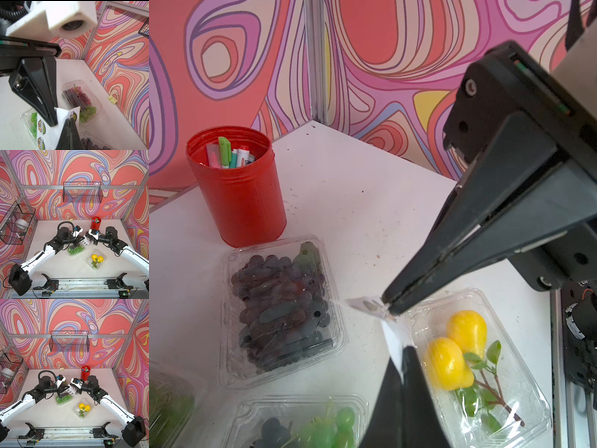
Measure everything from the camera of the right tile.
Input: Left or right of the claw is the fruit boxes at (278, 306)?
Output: Left.
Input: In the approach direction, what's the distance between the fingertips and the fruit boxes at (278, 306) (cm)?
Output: Roughly 16.4 cm.
